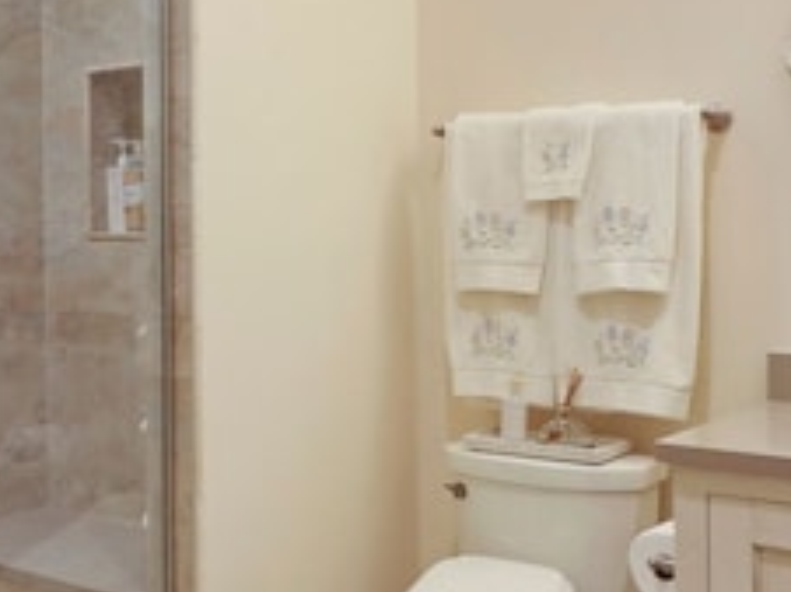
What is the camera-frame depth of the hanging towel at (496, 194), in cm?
223.4
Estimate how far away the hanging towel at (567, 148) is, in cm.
214.7
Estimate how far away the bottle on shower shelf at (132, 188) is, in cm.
210.7
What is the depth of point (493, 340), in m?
2.232
